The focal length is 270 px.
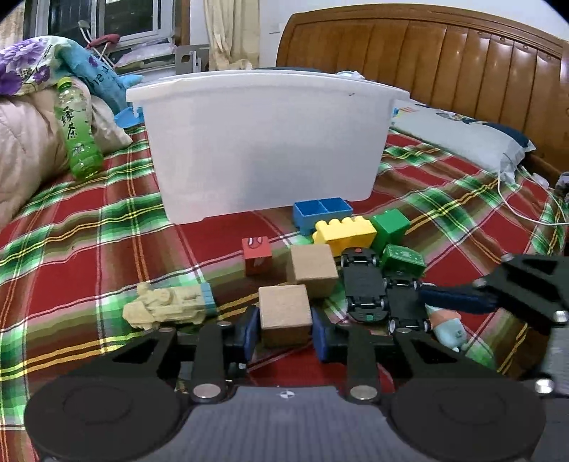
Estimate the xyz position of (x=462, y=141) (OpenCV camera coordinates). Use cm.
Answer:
(42.2, -26.5, 48.6)

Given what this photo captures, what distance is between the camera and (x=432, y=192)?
12.43 inches

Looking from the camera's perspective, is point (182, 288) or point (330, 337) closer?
point (330, 337)

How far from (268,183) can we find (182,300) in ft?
0.47

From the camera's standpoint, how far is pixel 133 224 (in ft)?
0.80

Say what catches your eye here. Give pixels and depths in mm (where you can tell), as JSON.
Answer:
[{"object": "pillow", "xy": [462, 139], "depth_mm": 490}, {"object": "red cube", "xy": [257, 251], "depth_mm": 190}, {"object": "white cable", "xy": [534, 221]}, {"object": "tan wooden cube", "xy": [285, 315], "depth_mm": 133}, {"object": "beige toy vehicle", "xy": [167, 307], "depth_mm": 151}, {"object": "white container", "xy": [263, 142], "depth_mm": 217}]

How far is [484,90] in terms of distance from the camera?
0.58 metres

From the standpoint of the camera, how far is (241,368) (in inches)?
5.58

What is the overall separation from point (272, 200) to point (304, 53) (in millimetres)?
1471

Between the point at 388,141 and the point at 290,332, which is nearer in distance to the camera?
the point at 290,332

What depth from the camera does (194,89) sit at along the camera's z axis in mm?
161

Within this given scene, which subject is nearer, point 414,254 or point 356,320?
point 356,320

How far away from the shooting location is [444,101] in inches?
28.49

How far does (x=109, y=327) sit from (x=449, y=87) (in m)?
1.11

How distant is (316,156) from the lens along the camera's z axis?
0.24 m

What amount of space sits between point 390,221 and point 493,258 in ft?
0.51

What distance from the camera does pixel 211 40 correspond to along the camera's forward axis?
1.46m

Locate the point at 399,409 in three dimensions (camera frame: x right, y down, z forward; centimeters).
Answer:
(2.7, 3.7, 5.1)
